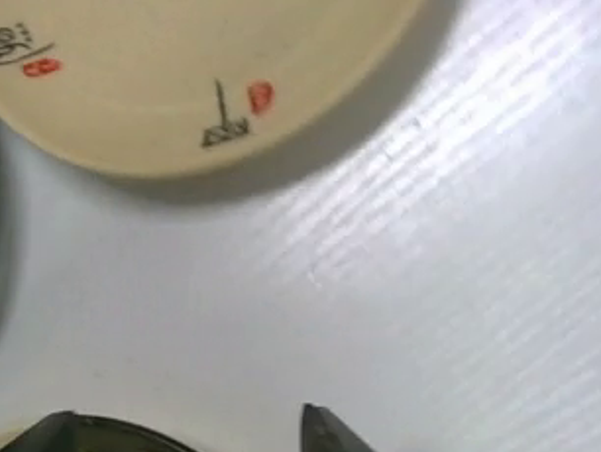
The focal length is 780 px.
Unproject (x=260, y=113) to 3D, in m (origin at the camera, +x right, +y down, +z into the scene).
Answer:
(-0.011, -0.030, 0.212)

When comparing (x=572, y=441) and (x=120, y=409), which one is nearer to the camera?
(x=572, y=441)

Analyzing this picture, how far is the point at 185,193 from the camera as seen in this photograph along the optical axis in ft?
0.73

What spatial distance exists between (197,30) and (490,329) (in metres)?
0.12

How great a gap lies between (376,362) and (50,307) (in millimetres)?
100

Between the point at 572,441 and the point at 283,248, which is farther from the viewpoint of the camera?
the point at 283,248

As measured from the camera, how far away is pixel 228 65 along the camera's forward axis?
221 millimetres

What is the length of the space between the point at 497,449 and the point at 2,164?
168mm

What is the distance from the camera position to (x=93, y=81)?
0.755 feet

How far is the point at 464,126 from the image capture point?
206mm

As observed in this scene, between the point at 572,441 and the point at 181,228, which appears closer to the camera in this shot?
the point at 572,441

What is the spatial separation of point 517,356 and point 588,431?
2.4 centimetres

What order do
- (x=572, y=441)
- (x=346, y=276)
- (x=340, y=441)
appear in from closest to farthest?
1. (x=340, y=441)
2. (x=572, y=441)
3. (x=346, y=276)

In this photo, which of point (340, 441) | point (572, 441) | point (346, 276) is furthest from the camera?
point (346, 276)

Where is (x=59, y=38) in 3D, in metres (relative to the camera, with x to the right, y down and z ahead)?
(-0.073, -0.056, 0.236)

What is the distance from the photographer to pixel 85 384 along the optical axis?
0.22 meters

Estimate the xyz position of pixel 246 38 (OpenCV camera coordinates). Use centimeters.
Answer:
(-1.5, -5.1, 22.1)

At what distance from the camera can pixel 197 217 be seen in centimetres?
22.1

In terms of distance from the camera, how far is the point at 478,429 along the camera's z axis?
0.19 metres

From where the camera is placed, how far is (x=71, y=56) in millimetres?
234

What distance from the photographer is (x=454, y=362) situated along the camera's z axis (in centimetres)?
19.7

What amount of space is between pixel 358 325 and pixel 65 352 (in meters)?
0.09
